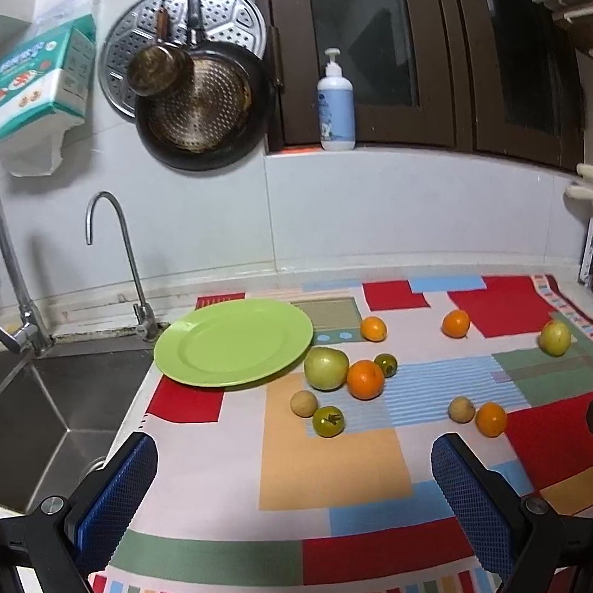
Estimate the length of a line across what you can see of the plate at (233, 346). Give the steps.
Real span ≈ 22.0 cm
Edge pixels: (154, 357), (314, 330)
Span in pixels = √((314 − 154)² + (357 − 330)²) = 162 px
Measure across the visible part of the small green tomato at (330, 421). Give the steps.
Real span ≈ 3.1 cm
Edge pixels: (312, 426), (344, 418)
Span in pixels = √((344 − 312)² + (426 − 418)²) = 33 px
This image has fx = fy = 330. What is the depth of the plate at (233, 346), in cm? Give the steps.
Distance from the camera = focal length × real span / span in pixels = 330 × 22.0 / 162 = 44.8 cm
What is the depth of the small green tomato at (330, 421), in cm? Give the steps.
Distance from the camera = focal length × real span / span in pixels = 330 × 3.1 / 33 = 31.0 cm
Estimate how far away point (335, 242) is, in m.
0.566
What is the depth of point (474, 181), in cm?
50.0
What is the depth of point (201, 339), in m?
0.476
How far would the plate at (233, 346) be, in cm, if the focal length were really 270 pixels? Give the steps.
Distance from the camera = focal length × real span / span in pixels = 270 × 22.0 / 162 = 36.7 cm
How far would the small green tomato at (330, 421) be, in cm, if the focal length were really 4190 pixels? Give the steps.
Distance from the camera = focal length × real span / span in pixels = 4190 × 3.1 / 33 = 393.6 cm
